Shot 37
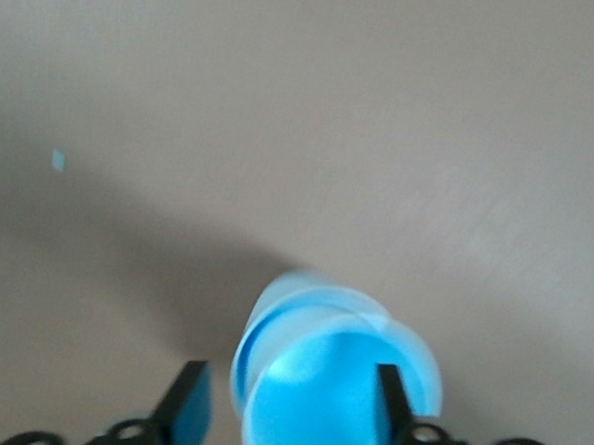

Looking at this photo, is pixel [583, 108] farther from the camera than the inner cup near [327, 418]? yes
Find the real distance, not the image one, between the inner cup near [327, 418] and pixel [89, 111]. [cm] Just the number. 20.2
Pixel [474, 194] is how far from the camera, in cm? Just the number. 29.8
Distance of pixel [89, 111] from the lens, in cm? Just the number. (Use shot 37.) 27.4
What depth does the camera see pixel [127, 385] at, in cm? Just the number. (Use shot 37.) 29.4
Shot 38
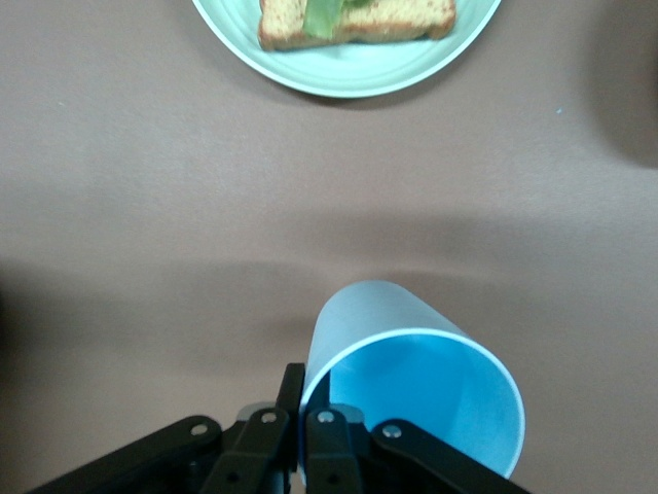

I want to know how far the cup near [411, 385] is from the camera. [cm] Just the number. 19.9
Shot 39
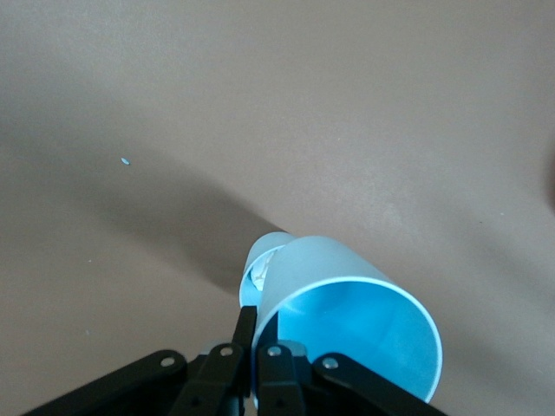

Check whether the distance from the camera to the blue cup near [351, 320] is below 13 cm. no
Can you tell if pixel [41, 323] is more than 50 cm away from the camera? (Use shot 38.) no
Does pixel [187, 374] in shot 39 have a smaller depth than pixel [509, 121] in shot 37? yes
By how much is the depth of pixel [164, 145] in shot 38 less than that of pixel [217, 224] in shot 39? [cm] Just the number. 4.8
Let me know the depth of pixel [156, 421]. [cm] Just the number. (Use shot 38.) 29.0
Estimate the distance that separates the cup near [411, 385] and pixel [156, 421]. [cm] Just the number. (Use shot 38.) 20.0
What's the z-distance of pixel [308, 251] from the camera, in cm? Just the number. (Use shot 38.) 27.4
